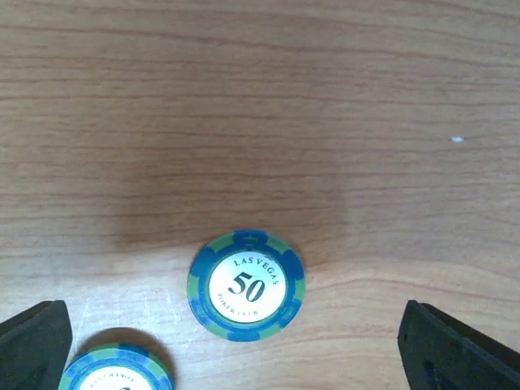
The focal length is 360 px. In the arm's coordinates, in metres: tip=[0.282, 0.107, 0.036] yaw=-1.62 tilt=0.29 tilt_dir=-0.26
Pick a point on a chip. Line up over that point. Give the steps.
Chip: pixel (246, 277)
Spot straight below the gripper: (230, 283)
Error right in the picture ≈ 0.006 m
Error up in the picture ≈ 0.002 m
Picture right, in the arm's axes = (cos(yaw), sin(yaw)) = (cos(-1.62), sin(-1.62)) = (-0.049, -0.999)
Picture up, in the arm's axes = (-sin(yaw), cos(yaw)) = (0.999, -0.049)
Move = error right × picture right + error up × picture up = 0.006 × (-0.049, -0.999) + 0.002 × (0.999, -0.049) = (0.002, -0.006) m
Goal = tip + move = (0.282, 0.107) + (0.002, -0.006) = (0.284, 0.101) m
Distance to move = √(0.002² + (-0.006)²) = 0.006 m
Lined up to begin with (within 0.02 m)? 0.006 < 0.02, so yes
